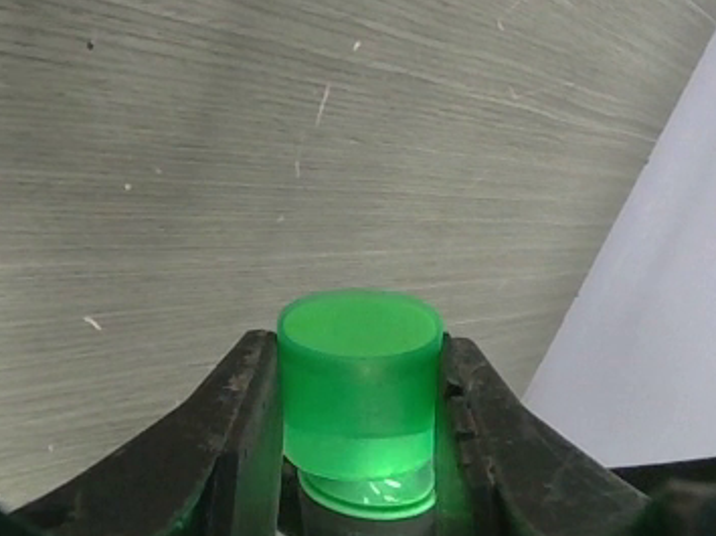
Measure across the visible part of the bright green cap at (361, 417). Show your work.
Physical size ≈ 4.0 cm
Opposite edges: (361, 292), (361, 516)
Apparent size = 516 - 292 = 224 px
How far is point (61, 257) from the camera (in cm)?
27.1
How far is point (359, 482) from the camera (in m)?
0.146
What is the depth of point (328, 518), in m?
0.171
